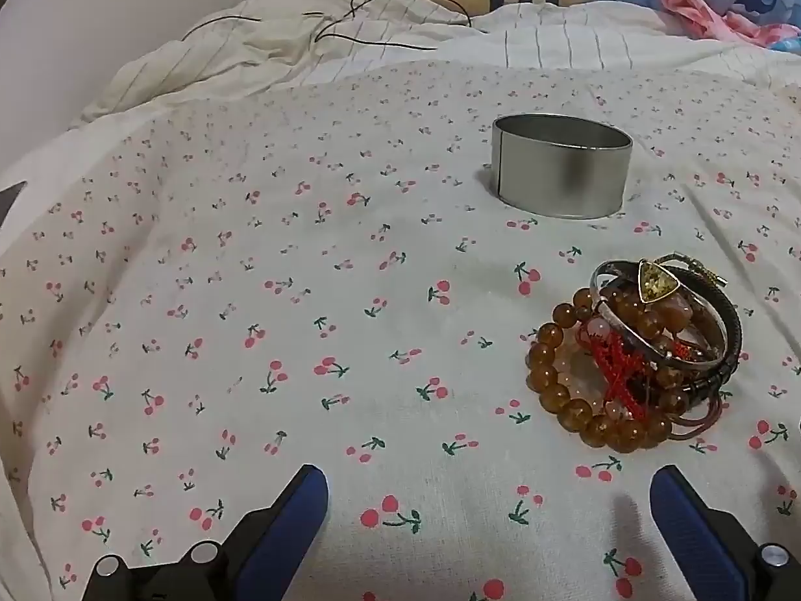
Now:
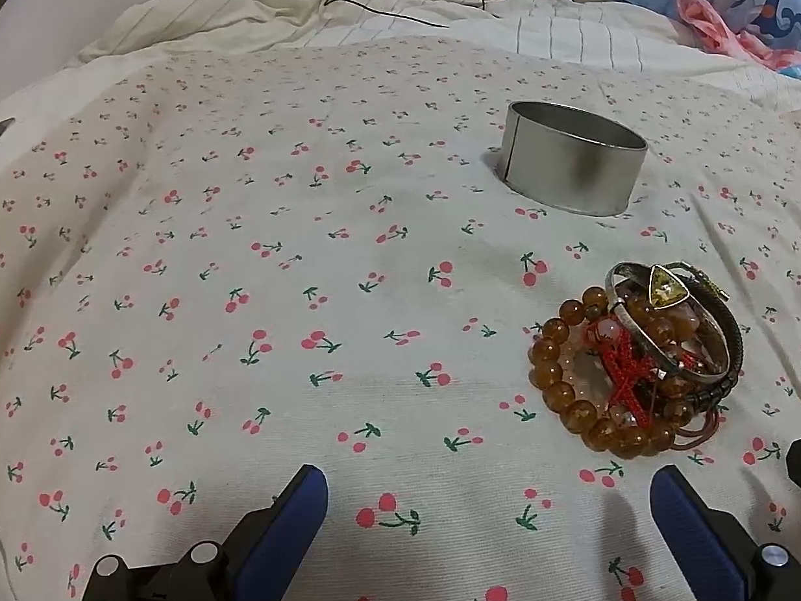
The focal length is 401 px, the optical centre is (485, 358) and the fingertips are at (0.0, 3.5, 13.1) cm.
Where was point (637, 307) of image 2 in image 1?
[625, 303]
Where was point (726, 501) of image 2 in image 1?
[730, 487]
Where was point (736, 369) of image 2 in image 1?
[734, 354]
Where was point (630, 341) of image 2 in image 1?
[619, 337]
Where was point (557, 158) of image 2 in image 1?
[545, 167]
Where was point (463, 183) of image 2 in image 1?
[456, 203]
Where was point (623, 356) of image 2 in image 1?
[614, 353]
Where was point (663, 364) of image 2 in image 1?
[652, 356]
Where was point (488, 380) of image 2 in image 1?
[485, 388]
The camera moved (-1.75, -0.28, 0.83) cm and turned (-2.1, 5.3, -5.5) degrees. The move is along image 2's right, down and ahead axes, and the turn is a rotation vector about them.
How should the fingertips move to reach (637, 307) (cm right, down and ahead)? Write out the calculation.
Same point in image 1: (625, 303)
Lens distortion: small
Corrected for the turn = (625, 303) rotated by (2.1, -5.3, 5.5) degrees = (590, 301)
Parallax in x = 590 - 637 = -47 px
Pixels from centre = 590 - 485 = 105 px
Depth = (focal length · move right - pixels from centre · move ahead) / parallax = (401 · (-1.75) - 105 · 0.83) / (-47) = (-701.75 - 87.15) / (-47) = -788.9 / (-47) = 16.8 cm
Right of the camera ≈ 6.7 cm
Down from the camera ≈ -2.3 cm
From the fingertips = (right, down, depth) - fingertips = (6.7, -2.3, 16.8) - (0.0, 3.5, 13.1) = (6.7, -5.8, 3.7) cm
Between the fingers? no
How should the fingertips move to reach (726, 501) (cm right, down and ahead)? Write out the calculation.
Same point in image 1: (730, 487)
Lens distortion: too large to triangulate
Estimated depth ≈ 12.9 cm
Right of the camera ≈ 9.4 cm
Down from the camera ≈ 5.6 cm
From the fingertips = (right, down, depth) - fingertips = (9.4, 5.6, 12.9) - (0.0, 3.5, 13.1) = (9.4, 2.1, -0.2) cm
Between the fingers? no
